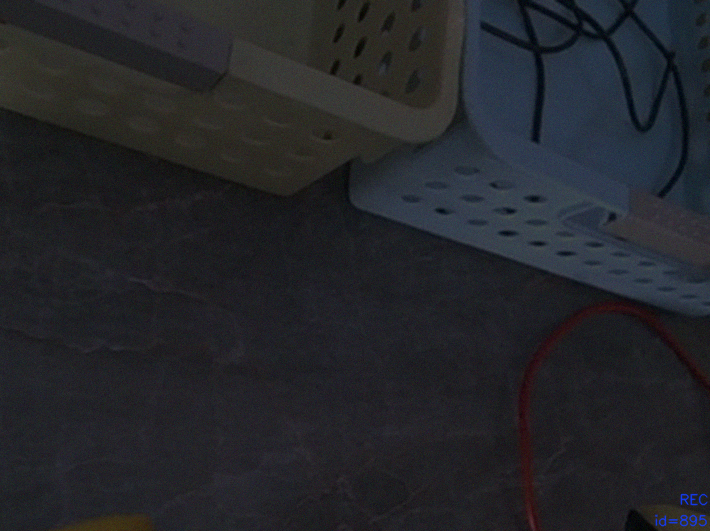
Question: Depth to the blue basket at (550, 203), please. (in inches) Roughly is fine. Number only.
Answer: 10

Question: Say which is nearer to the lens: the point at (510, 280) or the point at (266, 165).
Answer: point at (266, 165)

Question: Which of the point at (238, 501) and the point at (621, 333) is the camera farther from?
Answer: point at (621, 333)

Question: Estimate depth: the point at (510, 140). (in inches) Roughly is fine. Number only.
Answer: 9

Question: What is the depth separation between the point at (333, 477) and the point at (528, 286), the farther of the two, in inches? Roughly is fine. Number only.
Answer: 3

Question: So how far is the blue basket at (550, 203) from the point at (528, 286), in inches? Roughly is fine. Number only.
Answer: 3

